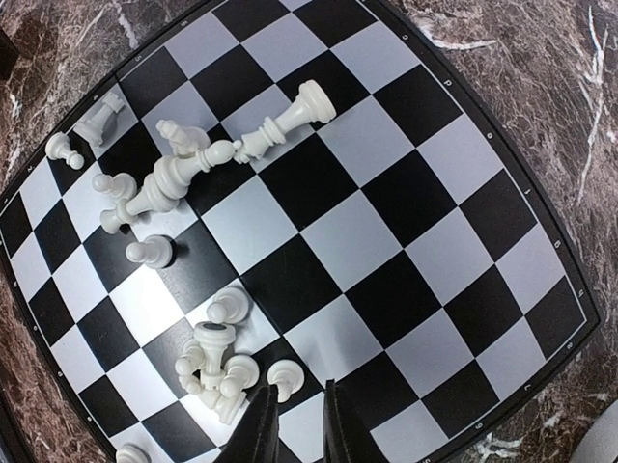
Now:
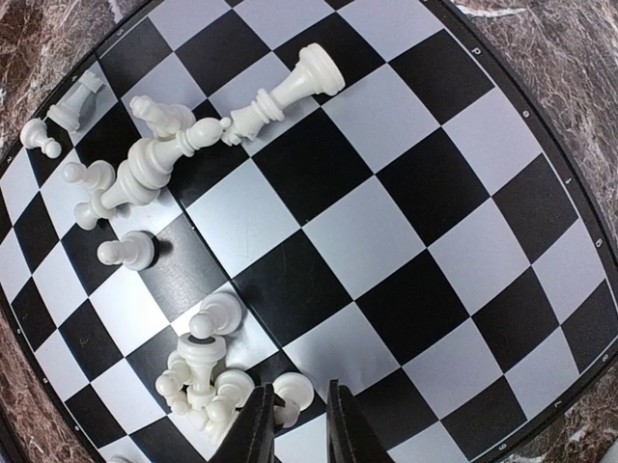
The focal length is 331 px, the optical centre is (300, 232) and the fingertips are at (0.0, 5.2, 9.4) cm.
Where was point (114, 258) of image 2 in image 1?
[140, 256]
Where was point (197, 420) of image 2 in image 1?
[209, 398]
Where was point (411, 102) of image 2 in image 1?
[391, 128]
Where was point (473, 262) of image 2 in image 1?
[443, 261]
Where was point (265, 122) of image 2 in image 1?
[270, 145]
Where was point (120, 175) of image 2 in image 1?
[146, 186]
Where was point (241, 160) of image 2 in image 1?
[249, 176]
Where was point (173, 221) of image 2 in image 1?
[189, 227]
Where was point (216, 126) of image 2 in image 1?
[230, 147]
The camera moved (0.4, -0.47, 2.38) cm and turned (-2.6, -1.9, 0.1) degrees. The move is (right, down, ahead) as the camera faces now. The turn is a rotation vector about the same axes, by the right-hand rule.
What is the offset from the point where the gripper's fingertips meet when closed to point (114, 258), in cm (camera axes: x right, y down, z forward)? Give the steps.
Match in image 1: (140, 256)
Lens distortion: too large to triangulate
Estimated depth ~ 10.2 cm
Right of the camera ~ -6.4 cm
Down from the camera ~ 0.9 cm
Offset = (right, down, depth) - fingertips = (-6.4, 0.9, 10.2) - (0.0, 5.2, 9.4) = (-6.4, -4.3, 0.8) cm
Between the fingers? no
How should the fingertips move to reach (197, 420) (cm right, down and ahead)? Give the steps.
Match in image 1: (209, 398)
Lens distortion: too large to triangulate
Estimated depth ~ 10.5 cm
Right of the camera ~ -3.8 cm
Down from the camera ~ 6.9 cm
Offset = (right, down, depth) - fingertips = (-3.8, 6.9, 10.5) - (0.0, 5.2, 9.4) = (-3.8, 1.7, 1.1) cm
Between the fingers? no
